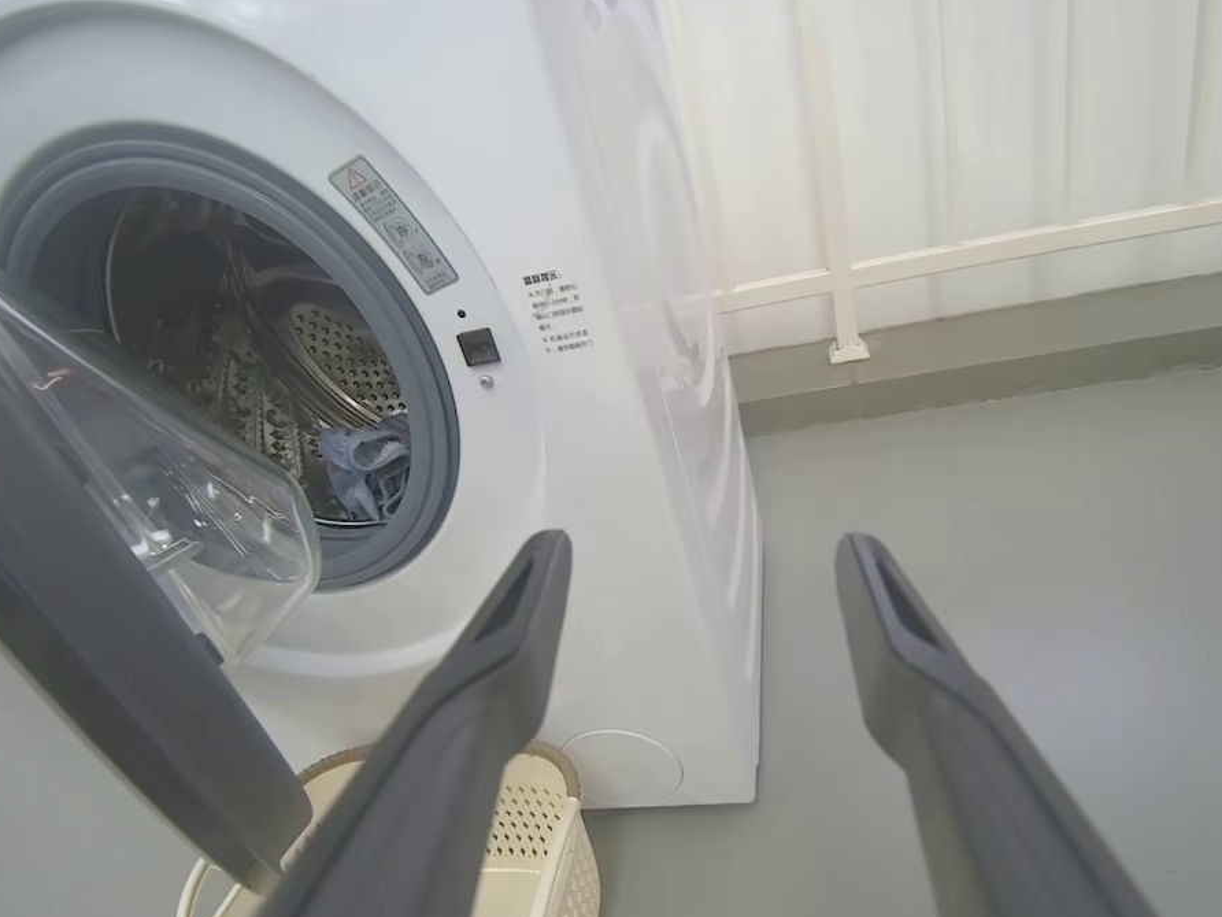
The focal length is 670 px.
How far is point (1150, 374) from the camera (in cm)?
103.8
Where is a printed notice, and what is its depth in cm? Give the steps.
Location: (552, 296)
Edges: (547, 271), (568, 353)
Span in pixels = √((568 − 547)² + (353 − 271)²) = 85 px
Actual span ≈ 4.6 cm
Distance from the camera = focal length × actual span / span in pixels = 670 × 4.6 / 85 = 36.3 cm
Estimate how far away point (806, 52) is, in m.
0.935
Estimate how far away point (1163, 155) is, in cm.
99.6
